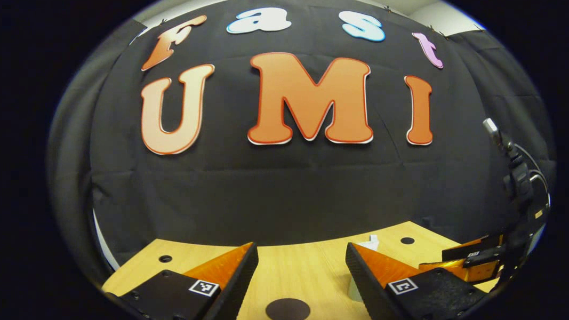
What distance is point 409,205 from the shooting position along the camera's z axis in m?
0.580

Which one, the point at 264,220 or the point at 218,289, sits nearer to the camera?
the point at 218,289

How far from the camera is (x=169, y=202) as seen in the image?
0.485 metres

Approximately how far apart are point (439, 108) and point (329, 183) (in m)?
0.684

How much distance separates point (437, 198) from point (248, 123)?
960 mm

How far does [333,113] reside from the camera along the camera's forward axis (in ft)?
1.581

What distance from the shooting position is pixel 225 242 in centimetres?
53.1

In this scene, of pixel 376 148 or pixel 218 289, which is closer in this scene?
pixel 218 289

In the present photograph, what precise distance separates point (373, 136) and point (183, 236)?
803 mm

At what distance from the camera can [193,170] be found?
482 millimetres

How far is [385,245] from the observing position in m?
0.477

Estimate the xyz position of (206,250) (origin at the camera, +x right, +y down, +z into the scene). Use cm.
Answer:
(-30.5, 37.8, 50.9)

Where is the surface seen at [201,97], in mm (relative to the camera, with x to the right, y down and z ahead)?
(-263, -222, 457)

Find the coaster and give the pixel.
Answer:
[287, 311]

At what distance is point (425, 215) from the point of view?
0.603 metres

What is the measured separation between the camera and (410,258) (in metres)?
0.354

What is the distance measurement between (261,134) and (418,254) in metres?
0.697

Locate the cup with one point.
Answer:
(355, 290)

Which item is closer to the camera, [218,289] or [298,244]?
[218,289]
